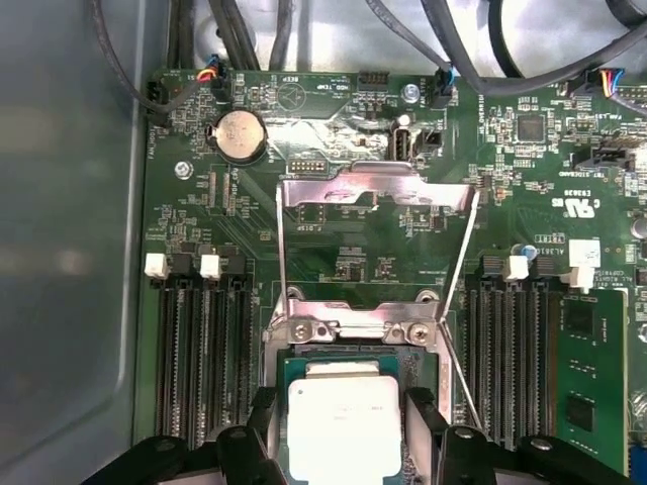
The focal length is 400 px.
<question>Find the true width of the coin battery at 241,134. Give it in centimetres. Just the number.</question>
<answer>2.3</answer>
<question>Work out how far the cpu cover at 376,182 is from the camera's viewpoint. Give it in centimetres. Just the number.</question>
<answer>11.8</answer>
<question>What distance separates the coin battery at 241,134 from the camera (centimetres)? Just the number.</question>
<answer>16.3</answer>
